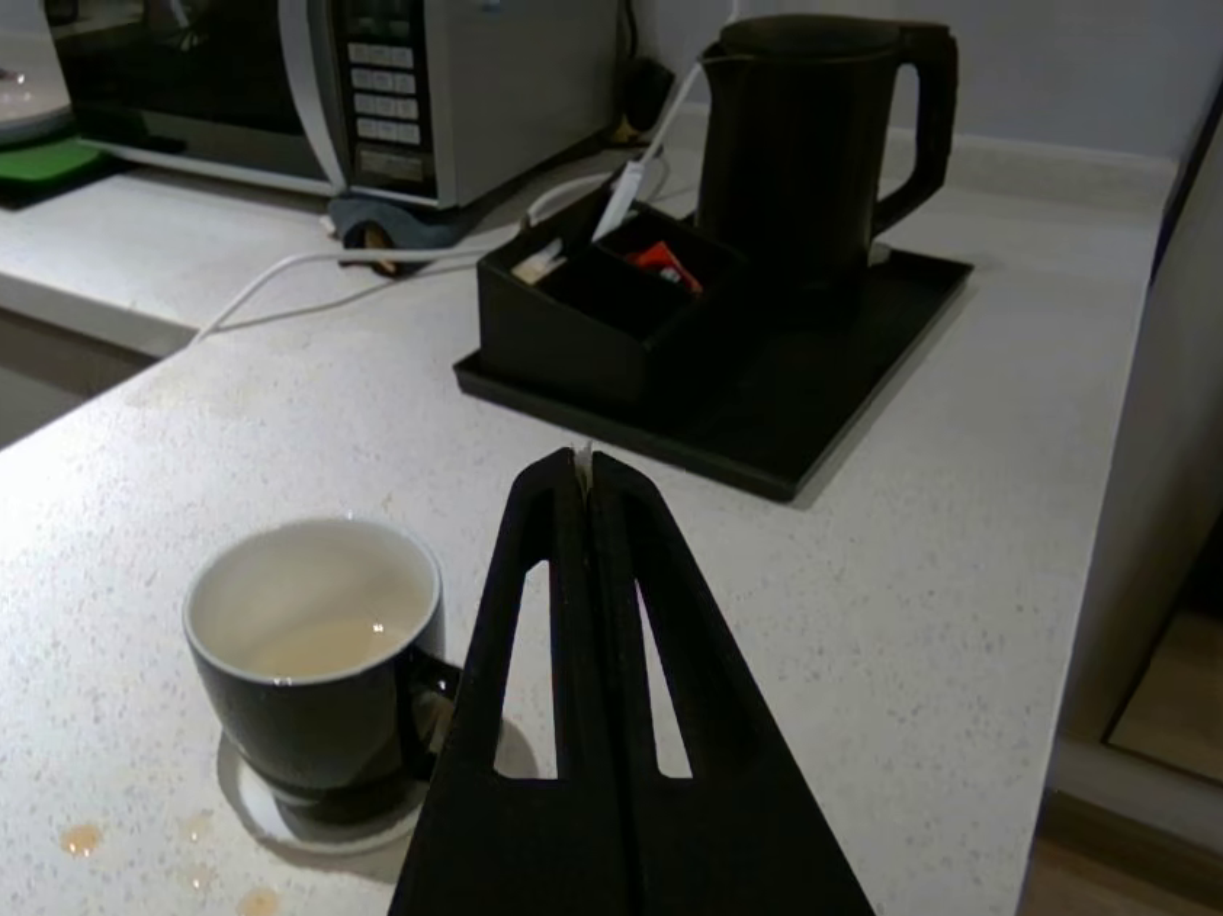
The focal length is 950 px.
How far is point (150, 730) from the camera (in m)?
0.418
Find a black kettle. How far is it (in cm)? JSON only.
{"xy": [799, 67], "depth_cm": 59.5}
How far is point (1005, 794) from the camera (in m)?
0.379
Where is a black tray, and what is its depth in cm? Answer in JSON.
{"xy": [748, 437], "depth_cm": 57.3}
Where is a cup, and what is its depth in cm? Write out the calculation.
Location: (315, 600)
Edges: (289, 525), (376, 811)
Size in the image = √((376 − 289)² + (811 − 525)²) = 299 px
Real size ≈ 11.6 cm
Distance from the camera = focal length × real size ÷ size in the image = 950 × 11.6 ÷ 299 = 36.9 cm
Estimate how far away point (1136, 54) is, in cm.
80.5
